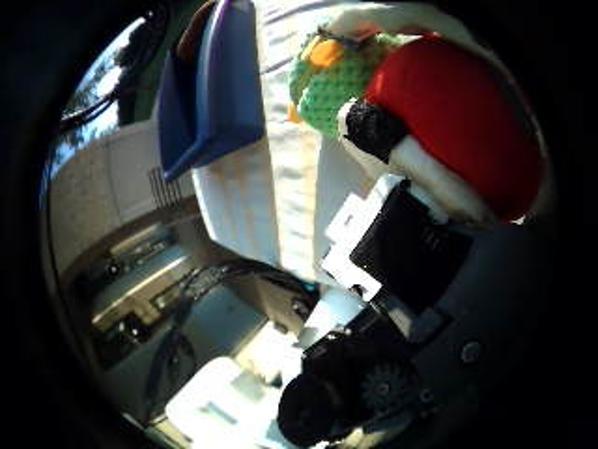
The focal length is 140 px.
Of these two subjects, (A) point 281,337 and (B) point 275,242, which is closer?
(B) point 275,242

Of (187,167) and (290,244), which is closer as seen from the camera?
(187,167)

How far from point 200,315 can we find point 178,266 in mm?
1635

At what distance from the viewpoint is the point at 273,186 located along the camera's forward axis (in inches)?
7.71

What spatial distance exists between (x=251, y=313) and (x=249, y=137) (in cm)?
365.4

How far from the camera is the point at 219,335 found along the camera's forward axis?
228.9cm

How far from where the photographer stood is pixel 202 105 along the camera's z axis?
8.1 cm

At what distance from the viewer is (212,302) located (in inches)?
122.32

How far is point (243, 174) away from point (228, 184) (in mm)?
53

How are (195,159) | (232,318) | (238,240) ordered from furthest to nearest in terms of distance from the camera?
(232,318)
(238,240)
(195,159)

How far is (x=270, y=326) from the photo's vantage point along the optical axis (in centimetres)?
255.9

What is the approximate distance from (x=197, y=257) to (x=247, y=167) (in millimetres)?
4828

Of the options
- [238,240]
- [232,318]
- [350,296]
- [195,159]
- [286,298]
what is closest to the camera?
[195,159]

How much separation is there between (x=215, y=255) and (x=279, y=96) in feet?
11.048

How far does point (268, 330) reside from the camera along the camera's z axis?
2.486 meters

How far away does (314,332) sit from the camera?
17.1 cm

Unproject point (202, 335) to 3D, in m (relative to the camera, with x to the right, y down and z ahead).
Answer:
(-2.135, 2.595, 2.219)

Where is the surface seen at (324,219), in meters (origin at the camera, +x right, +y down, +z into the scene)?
(0.033, -0.002, 0.173)

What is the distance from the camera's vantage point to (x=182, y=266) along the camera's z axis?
3.430 meters

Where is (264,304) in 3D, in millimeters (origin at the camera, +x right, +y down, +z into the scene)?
(-626, 1582, 2432)

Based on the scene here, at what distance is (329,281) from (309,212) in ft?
0.378

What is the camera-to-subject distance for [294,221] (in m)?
0.200

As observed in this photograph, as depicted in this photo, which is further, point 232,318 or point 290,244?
point 232,318
